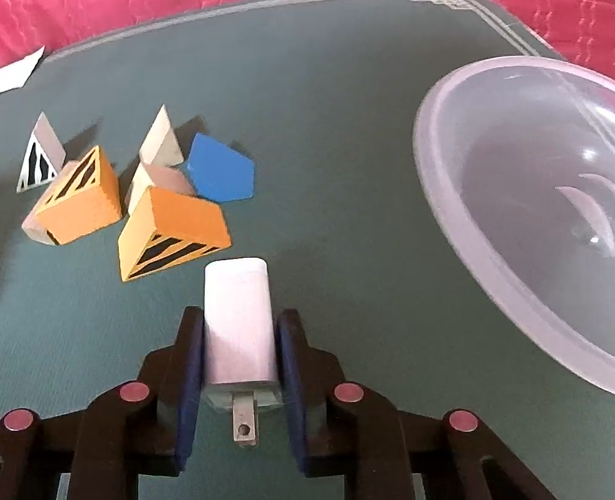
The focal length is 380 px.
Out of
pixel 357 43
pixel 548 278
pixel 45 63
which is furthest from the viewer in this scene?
pixel 45 63

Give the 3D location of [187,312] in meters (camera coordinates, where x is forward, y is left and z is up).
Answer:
(0.113, 0.036, -0.020)

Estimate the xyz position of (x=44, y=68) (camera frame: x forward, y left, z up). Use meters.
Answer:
(0.393, 0.353, 0.249)

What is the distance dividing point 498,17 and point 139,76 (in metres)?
0.399

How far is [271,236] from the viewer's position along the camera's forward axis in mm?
184

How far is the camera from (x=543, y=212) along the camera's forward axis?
0.176 m

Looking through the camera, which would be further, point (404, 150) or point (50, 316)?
point (404, 150)

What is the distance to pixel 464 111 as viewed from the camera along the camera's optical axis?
196mm

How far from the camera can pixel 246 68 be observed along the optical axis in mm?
297

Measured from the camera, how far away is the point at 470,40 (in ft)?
1.002

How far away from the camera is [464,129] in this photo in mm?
197

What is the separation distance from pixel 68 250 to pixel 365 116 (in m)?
0.201

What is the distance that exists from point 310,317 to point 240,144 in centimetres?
12.7

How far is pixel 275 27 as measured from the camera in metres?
0.350

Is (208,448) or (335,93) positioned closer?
(208,448)

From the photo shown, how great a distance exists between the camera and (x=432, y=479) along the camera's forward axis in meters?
0.071

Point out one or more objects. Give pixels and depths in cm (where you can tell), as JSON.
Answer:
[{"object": "clear plastic tub", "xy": [568, 227]}, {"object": "white plug adapter", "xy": [239, 327], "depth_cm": 11.2}]

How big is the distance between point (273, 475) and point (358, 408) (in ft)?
0.216
